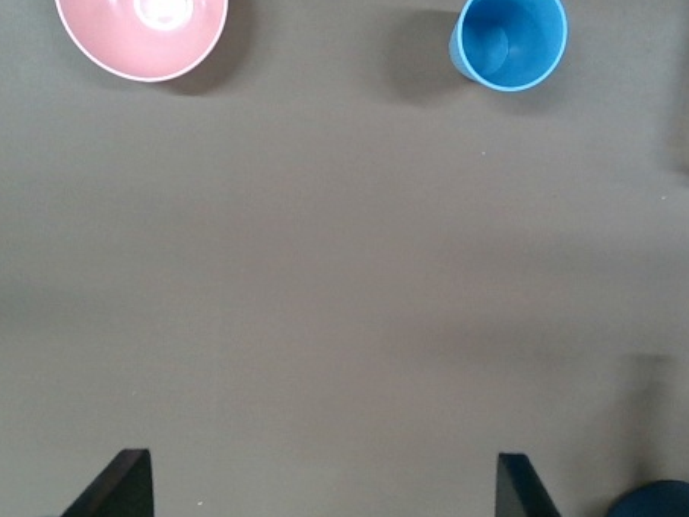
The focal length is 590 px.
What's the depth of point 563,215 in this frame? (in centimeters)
Somewhere near 57.2 cm.
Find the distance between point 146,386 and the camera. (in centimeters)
61.0 cm.
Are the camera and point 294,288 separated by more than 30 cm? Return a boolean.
true
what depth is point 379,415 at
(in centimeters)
That's 62.2 cm.
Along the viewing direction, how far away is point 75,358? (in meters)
0.601 m or so.
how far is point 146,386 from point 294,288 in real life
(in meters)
Around 0.185 m, point to point.
